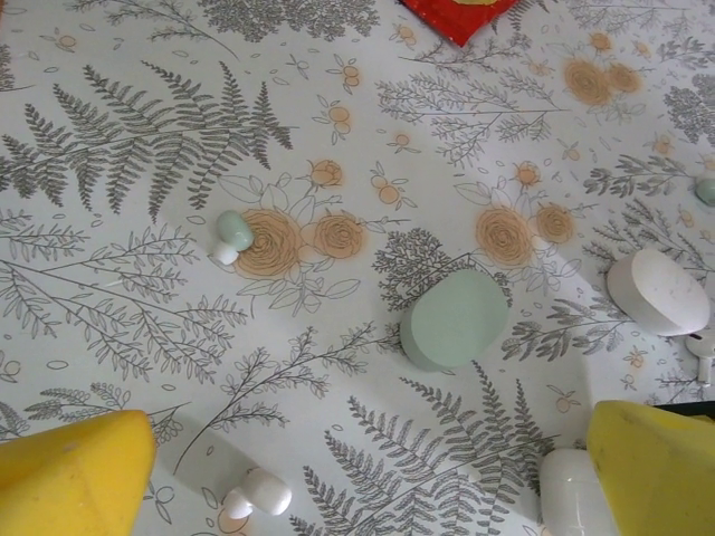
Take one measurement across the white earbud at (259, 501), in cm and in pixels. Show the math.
True span: about 1.9 cm
Edges: (240, 483), (273, 515)
Apparent span = sqrt((273 - 240)^2 + (515 - 483)^2) = 46 px
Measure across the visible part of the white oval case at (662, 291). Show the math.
True span: about 4.3 cm
Edges: (636, 321), (683, 268)
Apparent span = sqrt((683 - 636)^2 + (321 - 268)^2) = 71 px
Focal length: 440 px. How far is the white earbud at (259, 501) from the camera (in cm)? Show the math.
Depth = focal length * true span / apparent span = 440 * 1.9 / 46 = 18.2 cm
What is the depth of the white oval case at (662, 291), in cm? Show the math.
Depth = focal length * true span / apparent span = 440 * 4.3 / 71 = 26.6 cm
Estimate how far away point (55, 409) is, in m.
0.18
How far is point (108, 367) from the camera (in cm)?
19.3
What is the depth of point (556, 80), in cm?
33.7
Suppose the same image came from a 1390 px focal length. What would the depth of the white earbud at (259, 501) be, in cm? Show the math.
Depth = focal length * true span / apparent span = 1390 * 1.9 / 46 = 57.4 cm
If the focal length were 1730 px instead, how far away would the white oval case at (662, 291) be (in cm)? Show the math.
Depth = focal length * true span / apparent span = 1730 * 4.3 / 71 = 104.8 cm
